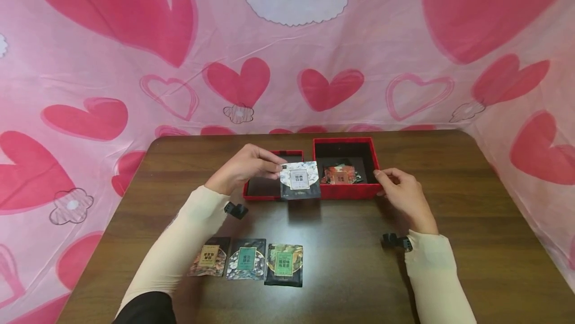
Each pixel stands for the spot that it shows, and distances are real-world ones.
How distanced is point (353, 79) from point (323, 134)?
23.2cm

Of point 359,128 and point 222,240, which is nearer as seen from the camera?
point 222,240

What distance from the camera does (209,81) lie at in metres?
0.501

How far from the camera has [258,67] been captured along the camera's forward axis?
1.537 ft

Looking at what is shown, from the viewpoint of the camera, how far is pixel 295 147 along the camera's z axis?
0.730 m

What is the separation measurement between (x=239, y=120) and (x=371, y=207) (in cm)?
45.0

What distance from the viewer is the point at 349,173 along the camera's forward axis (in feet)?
1.824

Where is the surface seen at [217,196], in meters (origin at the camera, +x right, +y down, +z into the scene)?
(-0.121, 0.067, 0.355)

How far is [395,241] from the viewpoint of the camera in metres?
0.419

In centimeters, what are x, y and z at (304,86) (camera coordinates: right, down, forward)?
(4.0, -19.9, 50.0)

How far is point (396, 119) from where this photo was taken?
598 mm

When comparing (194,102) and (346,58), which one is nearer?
(346,58)

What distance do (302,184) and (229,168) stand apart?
0.481 ft

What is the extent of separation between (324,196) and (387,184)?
145 millimetres

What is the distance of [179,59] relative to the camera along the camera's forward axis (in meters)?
0.461

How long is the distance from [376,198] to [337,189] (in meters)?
0.124

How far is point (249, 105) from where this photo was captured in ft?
1.872

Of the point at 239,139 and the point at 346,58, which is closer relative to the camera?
the point at 346,58

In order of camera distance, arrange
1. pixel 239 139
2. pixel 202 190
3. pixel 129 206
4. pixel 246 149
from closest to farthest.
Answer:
pixel 202 190
pixel 246 149
pixel 129 206
pixel 239 139

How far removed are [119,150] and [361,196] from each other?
67.4cm

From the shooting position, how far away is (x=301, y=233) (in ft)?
1.599

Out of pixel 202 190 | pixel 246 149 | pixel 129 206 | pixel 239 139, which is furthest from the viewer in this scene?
pixel 239 139

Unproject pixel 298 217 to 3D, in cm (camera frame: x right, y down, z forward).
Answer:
(2.4, 15.4, 51.2)
